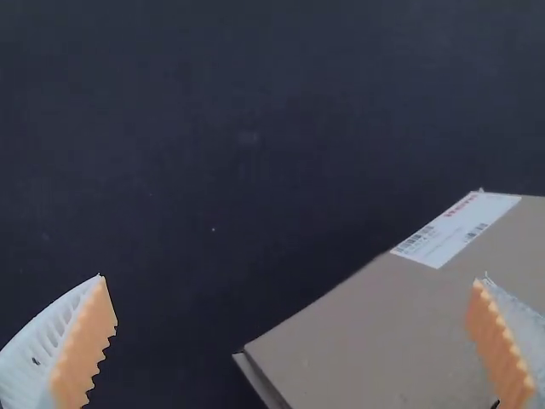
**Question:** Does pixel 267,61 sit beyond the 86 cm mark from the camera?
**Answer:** no

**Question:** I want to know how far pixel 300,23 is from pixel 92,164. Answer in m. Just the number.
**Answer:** 0.24

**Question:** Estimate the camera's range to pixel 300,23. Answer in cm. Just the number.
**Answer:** 42

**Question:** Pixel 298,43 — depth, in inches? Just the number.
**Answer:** 16

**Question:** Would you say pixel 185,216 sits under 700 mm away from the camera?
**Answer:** yes

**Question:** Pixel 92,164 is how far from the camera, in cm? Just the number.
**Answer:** 35

